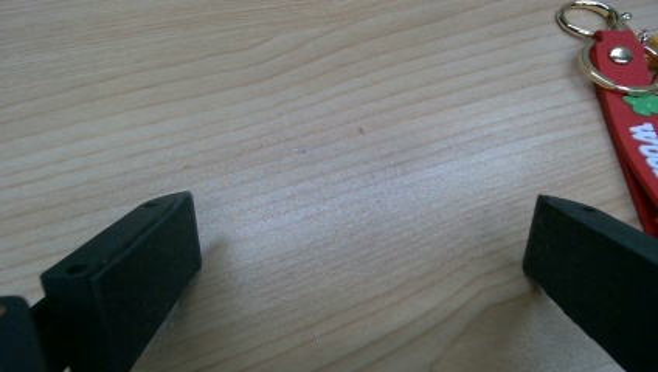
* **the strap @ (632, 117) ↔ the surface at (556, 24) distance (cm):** 5.3
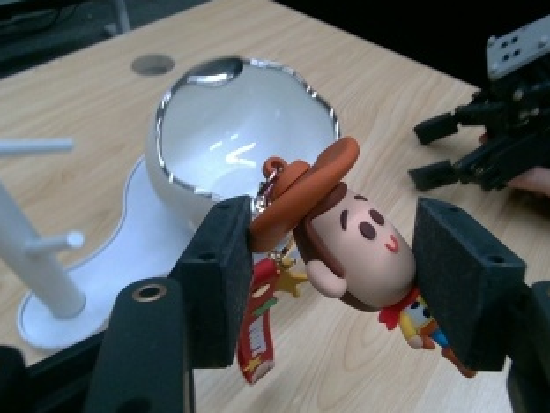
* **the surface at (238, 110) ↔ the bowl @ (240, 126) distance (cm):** 1.3
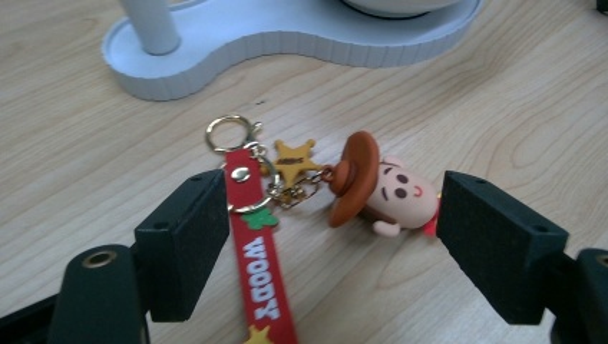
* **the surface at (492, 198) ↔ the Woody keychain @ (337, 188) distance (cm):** 5.6
